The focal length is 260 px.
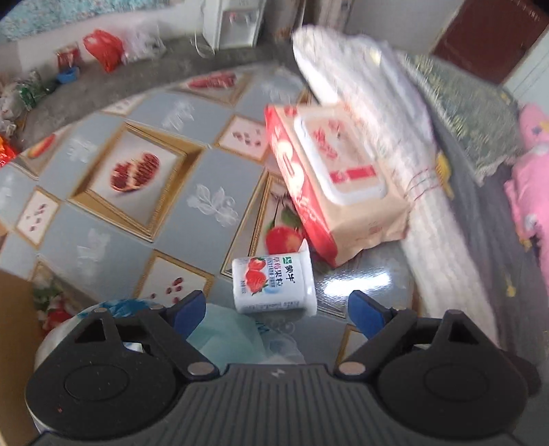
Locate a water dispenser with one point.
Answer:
(237, 20)

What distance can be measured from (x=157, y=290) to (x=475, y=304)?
327 mm

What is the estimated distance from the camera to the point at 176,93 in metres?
0.301

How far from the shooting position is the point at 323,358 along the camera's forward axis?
0.219 metres

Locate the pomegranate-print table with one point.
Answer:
(144,219)

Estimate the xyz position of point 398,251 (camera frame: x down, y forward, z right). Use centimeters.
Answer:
(1.8, 27.4, 13.9)

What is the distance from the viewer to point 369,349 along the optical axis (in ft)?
0.221

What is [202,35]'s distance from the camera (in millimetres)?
1100

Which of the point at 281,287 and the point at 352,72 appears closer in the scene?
the point at 281,287

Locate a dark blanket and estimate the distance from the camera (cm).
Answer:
[473, 191], 26.5 cm

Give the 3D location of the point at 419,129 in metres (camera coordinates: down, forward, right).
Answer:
(-0.134, 0.271, 0.179)

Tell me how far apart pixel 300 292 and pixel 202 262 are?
3.89 inches

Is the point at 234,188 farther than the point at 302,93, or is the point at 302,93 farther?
the point at 302,93

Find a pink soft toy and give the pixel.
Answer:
(531,178)

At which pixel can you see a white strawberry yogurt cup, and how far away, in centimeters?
(274, 284), 18.3 centimeters

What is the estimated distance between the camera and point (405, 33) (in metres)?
1.415

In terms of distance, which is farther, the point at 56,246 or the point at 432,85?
the point at 432,85

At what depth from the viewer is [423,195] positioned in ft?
0.787

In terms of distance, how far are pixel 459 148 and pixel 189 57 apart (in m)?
1.286

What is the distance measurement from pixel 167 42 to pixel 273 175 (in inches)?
55.90

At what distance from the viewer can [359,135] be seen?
0.256m

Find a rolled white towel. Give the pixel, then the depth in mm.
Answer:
(377, 120), 254 mm

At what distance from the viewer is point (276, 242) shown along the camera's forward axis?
251 mm
